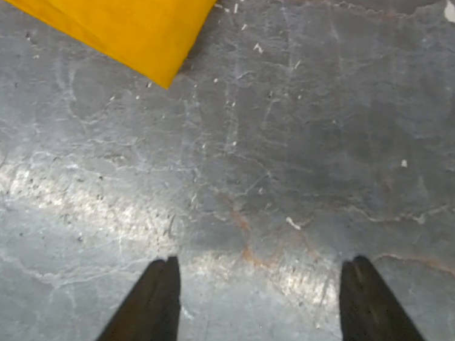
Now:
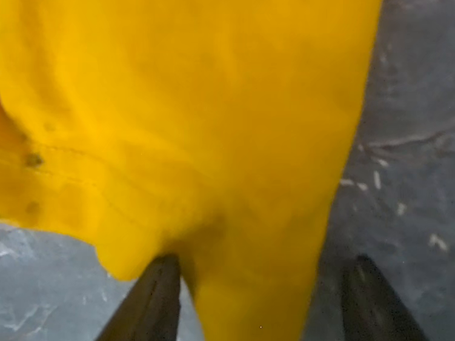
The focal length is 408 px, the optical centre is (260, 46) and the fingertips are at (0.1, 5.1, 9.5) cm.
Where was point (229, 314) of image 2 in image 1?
[134, 48]
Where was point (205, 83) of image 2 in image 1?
out of view
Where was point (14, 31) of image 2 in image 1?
out of view
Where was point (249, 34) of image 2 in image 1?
out of view
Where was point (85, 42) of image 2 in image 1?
out of view
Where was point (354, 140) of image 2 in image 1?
out of view
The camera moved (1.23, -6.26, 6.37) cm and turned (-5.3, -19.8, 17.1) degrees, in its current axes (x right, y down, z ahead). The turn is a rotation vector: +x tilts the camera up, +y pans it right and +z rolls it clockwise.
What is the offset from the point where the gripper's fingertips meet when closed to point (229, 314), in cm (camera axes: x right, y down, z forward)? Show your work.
In image 1: (134, 48)
Lens distortion: small
With the camera's turn undone = (134, 48) rotated by (5.3, 19.8, -17.1) degrees = (277, 26)
Shift in y = 26 - 314 = -288 px
Pixels from centre = 26 - 46 = -20 px
Depth = (focal length × move down - pixels from centre × move ahead) / shift = (408 × (-6.26) - (-20) × 6.37) / (-288) = (-2554.08 - (-127.4)) / (-288) = -2426.68 / (-288) = 8.4 cm
Right of the camera ≈ -0.6 cm
Down from the camera ≈ 5.2 cm
Offset = (right, down, depth) - fingertips = (-0.6, 5.2, 8.4) - (0.1, 5.1, 9.5) = (-0.7, 0.1, -1.1) cm
Between the fingers? yes
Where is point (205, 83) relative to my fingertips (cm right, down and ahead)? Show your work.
In image 1: out of view, so can't triangulate
Estimated depth ≈ 8.8 cm
Right of the camera = (x - centre x) × depth / focal length = (205 - 260) × 8.8 / 408 = -1.2 cm
Down from the camera = (y - centre y) × depth / focal length = (83 - 46) × 8.8 / 408 = 0.8 cm
Offset = (right, down, depth) - fingertips = (-1.2, 0.8, 8.8) - (0.1, 5.1, 9.5) = (-1.3, -4.3, -0.7) cm
Between the fingers? no
